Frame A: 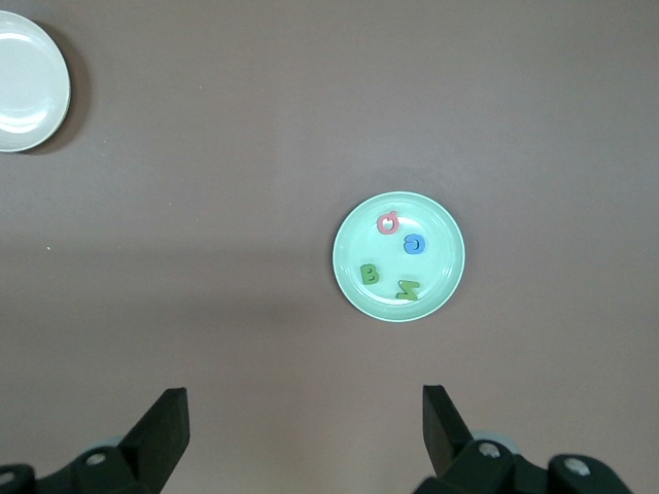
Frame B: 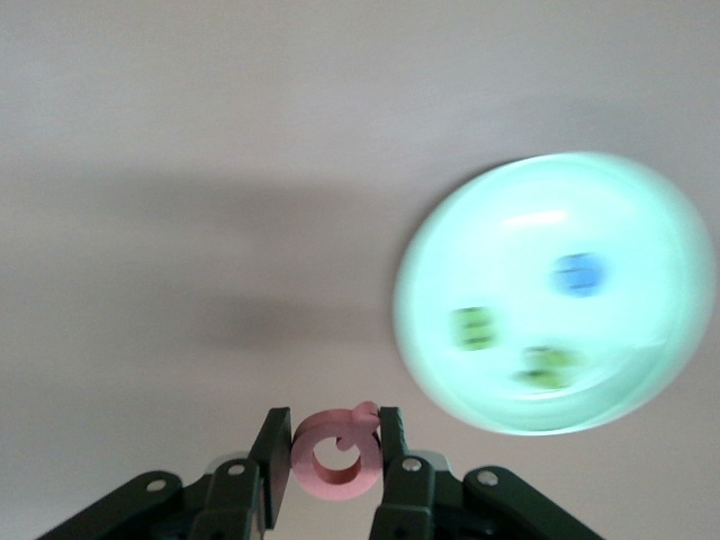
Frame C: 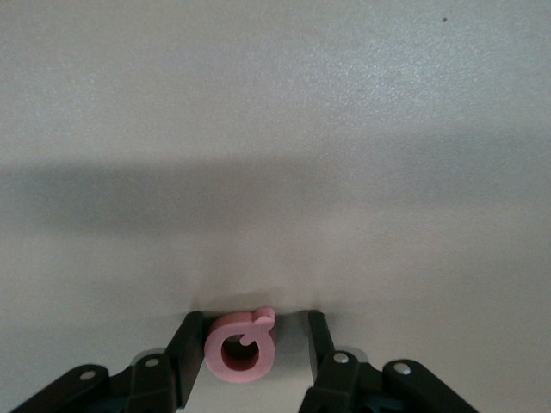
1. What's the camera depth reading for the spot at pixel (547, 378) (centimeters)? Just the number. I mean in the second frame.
32.3
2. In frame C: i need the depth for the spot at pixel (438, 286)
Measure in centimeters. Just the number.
15.5
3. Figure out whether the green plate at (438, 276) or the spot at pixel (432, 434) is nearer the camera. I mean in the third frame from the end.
spot at pixel (432, 434)
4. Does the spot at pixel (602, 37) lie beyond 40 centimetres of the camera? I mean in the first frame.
yep
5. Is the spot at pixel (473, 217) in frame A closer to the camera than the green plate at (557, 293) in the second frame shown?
nope
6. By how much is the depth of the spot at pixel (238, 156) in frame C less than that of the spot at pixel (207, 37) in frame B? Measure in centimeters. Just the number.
13.8
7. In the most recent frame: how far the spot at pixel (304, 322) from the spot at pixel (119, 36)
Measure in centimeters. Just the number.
14.4
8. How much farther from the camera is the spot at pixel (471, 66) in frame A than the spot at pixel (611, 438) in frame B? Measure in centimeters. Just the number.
24.6
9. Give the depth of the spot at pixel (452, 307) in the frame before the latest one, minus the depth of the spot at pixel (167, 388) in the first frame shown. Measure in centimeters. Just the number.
-34.2
